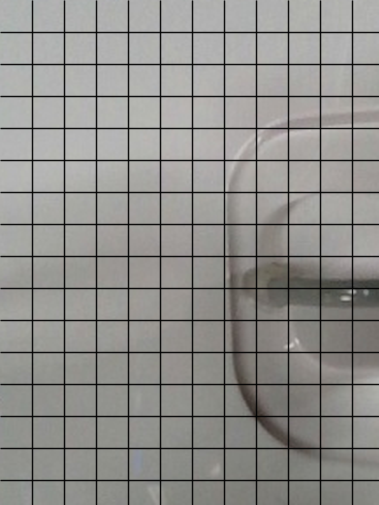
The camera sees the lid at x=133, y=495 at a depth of 171 millimeters.
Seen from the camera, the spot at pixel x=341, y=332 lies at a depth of 178 millimeters.
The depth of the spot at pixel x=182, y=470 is 174 millimeters.
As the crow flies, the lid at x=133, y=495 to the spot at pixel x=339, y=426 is 56 millimeters.
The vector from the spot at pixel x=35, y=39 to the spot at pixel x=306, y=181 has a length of 82 millimeters.
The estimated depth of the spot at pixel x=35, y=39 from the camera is 183 millimeters.
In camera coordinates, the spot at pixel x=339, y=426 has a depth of 179 millimeters.
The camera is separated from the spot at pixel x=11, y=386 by 167 millimeters.
